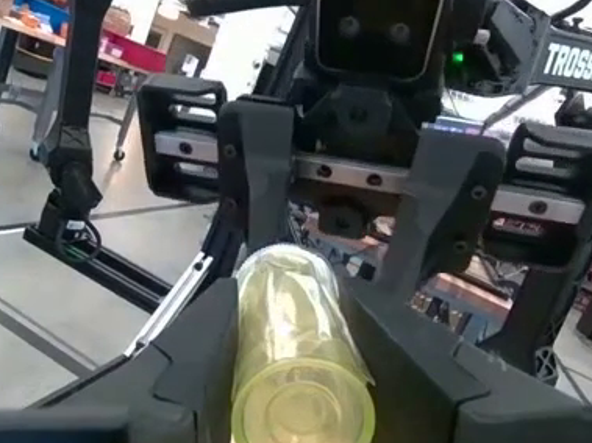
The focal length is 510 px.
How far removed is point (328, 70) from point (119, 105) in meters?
5.346

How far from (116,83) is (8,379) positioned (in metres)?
3.941

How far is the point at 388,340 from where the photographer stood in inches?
3.25

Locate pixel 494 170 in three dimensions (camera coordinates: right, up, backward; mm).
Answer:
(68, 18, -183)

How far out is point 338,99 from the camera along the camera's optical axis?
0.208 meters

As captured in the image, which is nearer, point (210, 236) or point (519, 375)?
point (519, 375)

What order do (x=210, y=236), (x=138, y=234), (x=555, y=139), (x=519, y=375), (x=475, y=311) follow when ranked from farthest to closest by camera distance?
(x=138, y=234) > (x=475, y=311) > (x=210, y=236) > (x=555, y=139) > (x=519, y=375)

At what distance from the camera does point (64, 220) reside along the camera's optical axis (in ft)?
2.268

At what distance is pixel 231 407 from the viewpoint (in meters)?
0.081

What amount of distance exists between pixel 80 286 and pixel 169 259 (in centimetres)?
75.2

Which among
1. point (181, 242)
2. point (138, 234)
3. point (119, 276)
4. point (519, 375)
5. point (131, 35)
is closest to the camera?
point (519, 375)

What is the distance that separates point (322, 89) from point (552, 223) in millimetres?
106

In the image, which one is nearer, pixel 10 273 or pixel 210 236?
pixel 210 236

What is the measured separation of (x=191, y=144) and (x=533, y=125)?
5.30 inches

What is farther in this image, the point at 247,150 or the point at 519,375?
the point at 247,150

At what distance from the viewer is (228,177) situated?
21.2 centimetres

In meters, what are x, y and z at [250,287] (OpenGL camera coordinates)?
(-0.010, -0.014, -0.106)

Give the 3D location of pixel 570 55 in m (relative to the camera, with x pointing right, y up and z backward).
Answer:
(0.190, 0.116, -0.367)

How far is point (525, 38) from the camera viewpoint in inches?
11.96

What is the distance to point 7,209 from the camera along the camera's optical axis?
2837 millimetres

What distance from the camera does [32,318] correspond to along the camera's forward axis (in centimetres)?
203.2

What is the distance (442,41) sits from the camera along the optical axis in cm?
19.6

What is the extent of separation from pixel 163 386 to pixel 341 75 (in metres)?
0.176
